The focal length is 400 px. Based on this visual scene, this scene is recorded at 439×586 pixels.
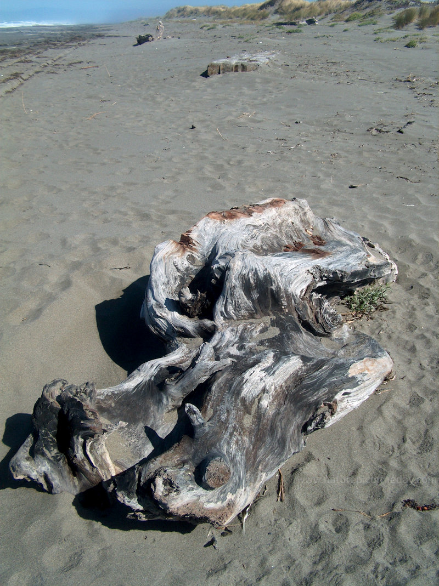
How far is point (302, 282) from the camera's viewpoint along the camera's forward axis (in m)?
3.12

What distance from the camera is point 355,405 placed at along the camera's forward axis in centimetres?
248

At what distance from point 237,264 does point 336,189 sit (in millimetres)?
3553

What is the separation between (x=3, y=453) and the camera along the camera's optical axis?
8.60ft

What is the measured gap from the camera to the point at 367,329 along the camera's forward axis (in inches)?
139

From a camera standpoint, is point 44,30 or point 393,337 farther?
point 44,30

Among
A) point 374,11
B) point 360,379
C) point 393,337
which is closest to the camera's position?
point 360,379

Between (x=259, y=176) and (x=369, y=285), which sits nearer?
(x=369, y=285)

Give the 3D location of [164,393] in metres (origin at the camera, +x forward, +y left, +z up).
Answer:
(2.51, 0.35, -0.63)

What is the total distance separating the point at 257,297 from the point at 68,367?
1632 millimetres

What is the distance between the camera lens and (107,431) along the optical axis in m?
2.31

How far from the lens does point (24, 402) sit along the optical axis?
9.69 feet

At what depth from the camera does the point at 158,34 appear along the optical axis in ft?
84.7

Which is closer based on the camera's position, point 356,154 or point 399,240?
point 399,240

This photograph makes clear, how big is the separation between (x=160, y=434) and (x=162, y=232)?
3.03 meters

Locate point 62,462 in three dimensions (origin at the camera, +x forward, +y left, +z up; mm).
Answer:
(2314, 908, -979)

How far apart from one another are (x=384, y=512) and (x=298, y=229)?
2516mm

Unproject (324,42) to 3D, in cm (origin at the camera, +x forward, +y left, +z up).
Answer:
(1741, -454, 1089)

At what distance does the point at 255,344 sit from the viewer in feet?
9.00

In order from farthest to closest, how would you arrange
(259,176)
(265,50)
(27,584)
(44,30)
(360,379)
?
(44,30), (265,50), (259,176), (360,379), (27,584)

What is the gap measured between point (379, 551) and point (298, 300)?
5.32ft

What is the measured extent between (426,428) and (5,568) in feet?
8.42

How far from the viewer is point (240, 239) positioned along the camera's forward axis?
357cm
